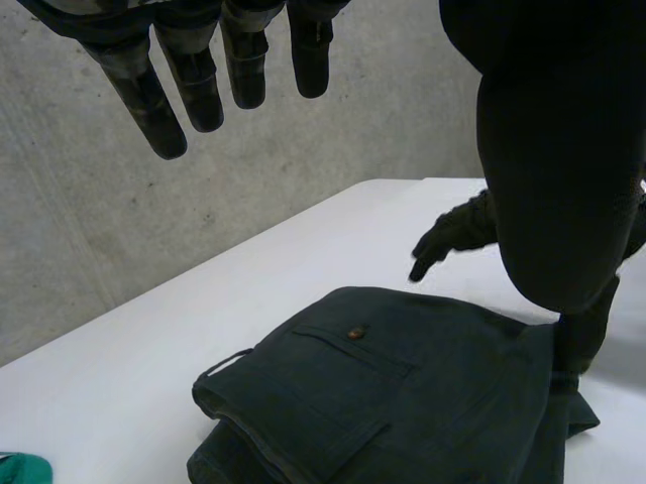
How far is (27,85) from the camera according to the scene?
0.540 meters

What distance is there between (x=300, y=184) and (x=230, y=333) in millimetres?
473

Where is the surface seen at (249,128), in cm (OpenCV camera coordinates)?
(-14.6, -23.1, 78.1)

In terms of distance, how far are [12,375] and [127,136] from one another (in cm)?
38.1

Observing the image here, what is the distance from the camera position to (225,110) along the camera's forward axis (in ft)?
2.428

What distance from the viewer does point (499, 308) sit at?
1.341 ft

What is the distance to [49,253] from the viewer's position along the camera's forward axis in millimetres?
584

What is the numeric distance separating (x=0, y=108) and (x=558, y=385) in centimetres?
70.4

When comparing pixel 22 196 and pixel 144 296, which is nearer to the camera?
pixel 22 196

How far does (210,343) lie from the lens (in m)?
0.476

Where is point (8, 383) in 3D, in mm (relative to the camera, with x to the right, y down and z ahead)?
(-412, 181, 513)

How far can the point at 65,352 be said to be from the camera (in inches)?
21.83

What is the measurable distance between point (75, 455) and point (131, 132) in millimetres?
475

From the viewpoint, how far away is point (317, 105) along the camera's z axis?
88.8cm

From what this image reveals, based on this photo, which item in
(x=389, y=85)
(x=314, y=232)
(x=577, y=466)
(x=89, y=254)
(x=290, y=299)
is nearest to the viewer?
(x=577, y=466)

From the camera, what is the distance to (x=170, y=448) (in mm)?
339

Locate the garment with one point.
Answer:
(384, 403)

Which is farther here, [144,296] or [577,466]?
[144,296]
